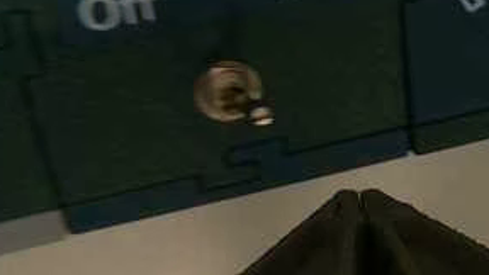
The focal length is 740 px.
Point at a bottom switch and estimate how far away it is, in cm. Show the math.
Position in the image: (230, 92)
Edges: (194, 93), (264, 93)
Size in the image = 264 - 194 = 70 px
Actual size ≈ 1.9 cm
Distance = focal length × actual size / size in the image = 740 × 1.9 / 70 = 20.1 cm
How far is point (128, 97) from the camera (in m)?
0.194
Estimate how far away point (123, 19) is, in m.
0.186
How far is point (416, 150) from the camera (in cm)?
22.1
